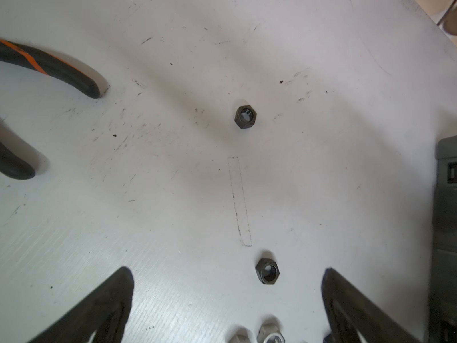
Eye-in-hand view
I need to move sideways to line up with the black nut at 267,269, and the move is 1.7 inches right.
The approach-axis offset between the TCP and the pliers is 2.8 inches.
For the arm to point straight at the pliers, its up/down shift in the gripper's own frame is 1.0 inches up.
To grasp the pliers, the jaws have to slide left.
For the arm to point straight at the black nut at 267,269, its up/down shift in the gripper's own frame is 3.4 inches down.
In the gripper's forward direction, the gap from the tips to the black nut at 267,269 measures 2.9 inches.
